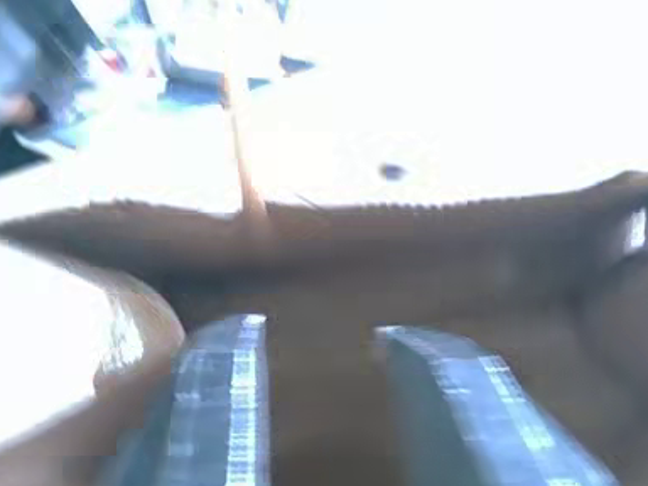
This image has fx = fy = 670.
Query: From the camera, how far is point 508,448? Reply in plain English.
Result: 6.5 cm or so.
Query: the depth at point 473,363? Reply in plain English.
Result: About 7.7 cm.
Query: what depth is point 574,304 at
Reply in plain English.
Result: It's roughly 20.3 cm from the lens.
